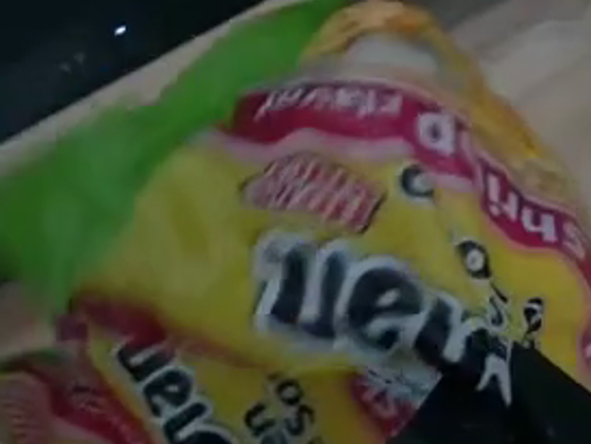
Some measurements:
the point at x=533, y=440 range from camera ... 7 centimetres
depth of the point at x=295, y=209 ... 10 centimetres
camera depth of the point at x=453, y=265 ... 10 centimetres
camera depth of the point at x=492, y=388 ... 8 centimetres
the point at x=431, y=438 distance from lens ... 7 centimetres
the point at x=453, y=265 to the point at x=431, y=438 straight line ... 3 centimetres
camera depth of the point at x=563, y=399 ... 8 centimetres
